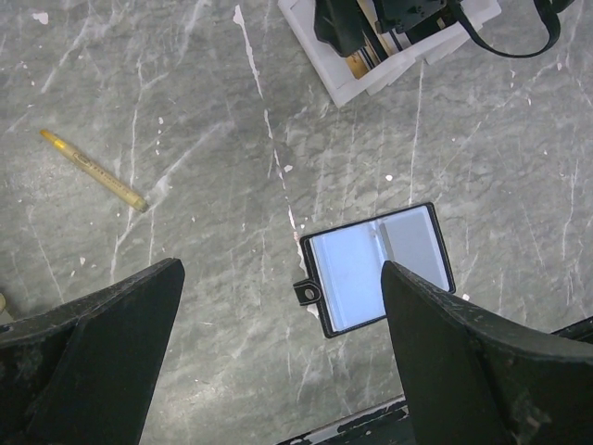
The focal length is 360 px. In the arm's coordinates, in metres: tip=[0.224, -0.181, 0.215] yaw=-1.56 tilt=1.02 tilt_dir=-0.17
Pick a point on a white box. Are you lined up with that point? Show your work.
White box: pixel (338, 79)
Where the gripper would land if lowered straight down: (241, 271)
Offset right in the image ≈ 0.086 m
Offset up in the image ≈ 0.186 m
Image right, in the arm's axes = (cos(yaw), sin(yaw)) = (cos(-1.56), sin(-1.56)) = (0.011, -1.000)
Image up, in the arm's axes = (-sin(yaw), cos(yaw)) = (1.000, 0.011)
Move = offset right × image right + offset up × image up = 0.086 × (0.011, -1.000) + 0.186 × (1.000, 0.011) = (0.187, -0.084) m
Target = tip + move = (0.224, -0.181) + (0.187, -0.084) = (0.411, -0.265) m
Length of the move = √(0.187² + (-0.084)²) = 0.205 m
Lined up (within 0.02 m)? 0.205 ≥ 0.02, so no
